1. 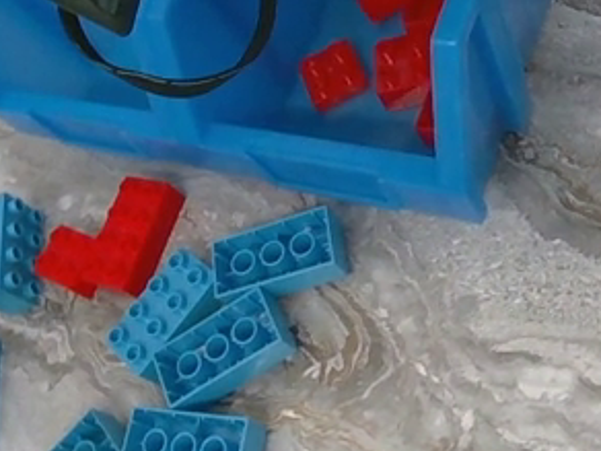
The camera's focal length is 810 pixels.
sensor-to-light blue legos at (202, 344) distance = 402 millimetres
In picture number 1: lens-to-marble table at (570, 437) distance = 324 millimetres
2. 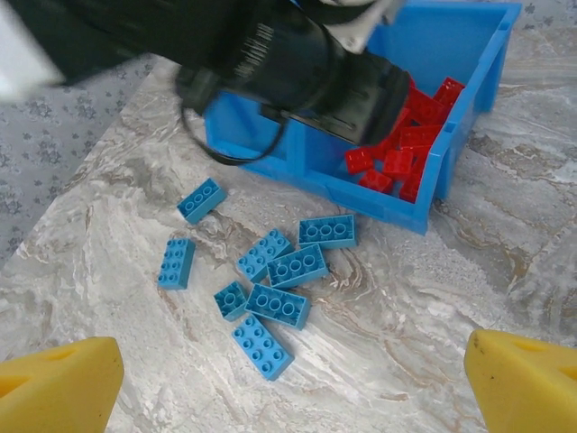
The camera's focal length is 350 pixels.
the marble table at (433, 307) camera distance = 343 millimetres
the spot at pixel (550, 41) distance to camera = 455 millimetres
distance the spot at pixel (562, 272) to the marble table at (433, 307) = 119 millimetres
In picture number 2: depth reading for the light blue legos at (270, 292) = 392 millimetres
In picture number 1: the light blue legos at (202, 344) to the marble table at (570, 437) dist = 179 millimetres
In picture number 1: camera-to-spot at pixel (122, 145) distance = 451 millimetres
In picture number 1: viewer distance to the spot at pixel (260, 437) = 373 millimetres
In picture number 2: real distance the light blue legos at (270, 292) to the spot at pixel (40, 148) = 556 millimetres
